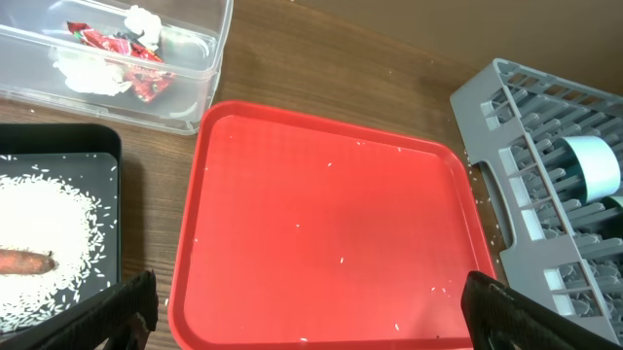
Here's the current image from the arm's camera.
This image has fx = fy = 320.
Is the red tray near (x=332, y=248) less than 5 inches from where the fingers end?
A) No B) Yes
A)
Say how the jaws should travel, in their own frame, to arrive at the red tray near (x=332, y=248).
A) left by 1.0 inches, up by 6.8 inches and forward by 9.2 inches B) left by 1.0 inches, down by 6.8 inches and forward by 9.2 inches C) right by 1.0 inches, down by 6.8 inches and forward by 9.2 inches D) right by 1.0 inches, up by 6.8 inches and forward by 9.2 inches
C)
